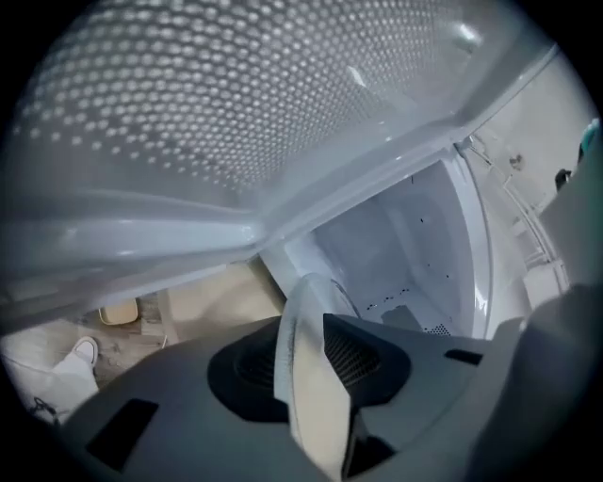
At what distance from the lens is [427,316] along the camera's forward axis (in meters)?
0.220

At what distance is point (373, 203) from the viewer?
33.1 cm

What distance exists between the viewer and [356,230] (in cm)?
35.7

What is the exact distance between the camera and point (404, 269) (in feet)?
1.099

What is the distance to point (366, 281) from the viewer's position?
0.372 m

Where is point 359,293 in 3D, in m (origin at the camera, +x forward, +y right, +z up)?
(0.383, 0.157, -0.149)

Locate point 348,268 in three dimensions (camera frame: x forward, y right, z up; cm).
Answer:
(38.0, 11.9, -7.5)

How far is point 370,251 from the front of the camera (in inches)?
14.00

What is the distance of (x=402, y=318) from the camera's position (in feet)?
0.861

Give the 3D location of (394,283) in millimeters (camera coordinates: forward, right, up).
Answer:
(349, 248, -117)

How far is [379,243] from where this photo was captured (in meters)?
0.345

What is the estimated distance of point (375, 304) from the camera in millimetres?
362
